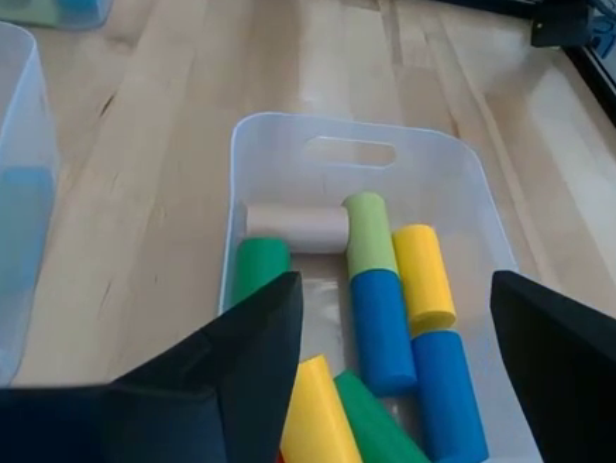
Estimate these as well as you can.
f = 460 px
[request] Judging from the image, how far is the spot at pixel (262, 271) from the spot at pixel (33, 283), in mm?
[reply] ~125 mm
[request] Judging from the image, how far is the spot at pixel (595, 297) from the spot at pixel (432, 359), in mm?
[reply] ~164 mm
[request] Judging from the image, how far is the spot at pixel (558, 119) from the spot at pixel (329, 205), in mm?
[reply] ~310 mm
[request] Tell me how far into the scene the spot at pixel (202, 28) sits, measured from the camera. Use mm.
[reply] ~452 mm
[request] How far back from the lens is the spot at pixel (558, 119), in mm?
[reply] ~450 mm
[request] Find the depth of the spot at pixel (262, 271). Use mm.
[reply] ~248 mm
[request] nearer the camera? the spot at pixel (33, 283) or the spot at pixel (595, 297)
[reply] the spot at pixel (33, 283)
